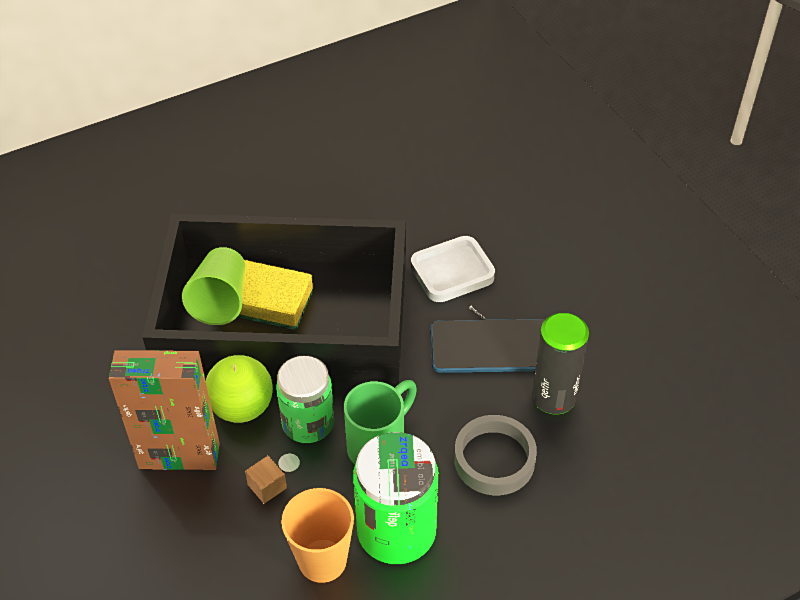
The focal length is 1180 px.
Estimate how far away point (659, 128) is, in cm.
298.0
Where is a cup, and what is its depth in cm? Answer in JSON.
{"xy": [318, 530], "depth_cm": 127.5}
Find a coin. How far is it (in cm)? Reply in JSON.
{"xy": [289, 463], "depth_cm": 135.2}
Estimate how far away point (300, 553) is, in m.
1.198
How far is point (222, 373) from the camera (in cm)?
134.9
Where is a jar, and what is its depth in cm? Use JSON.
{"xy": [305, 399], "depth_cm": 130.1}
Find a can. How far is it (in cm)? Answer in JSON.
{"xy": [559, 362], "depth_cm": 131.2}
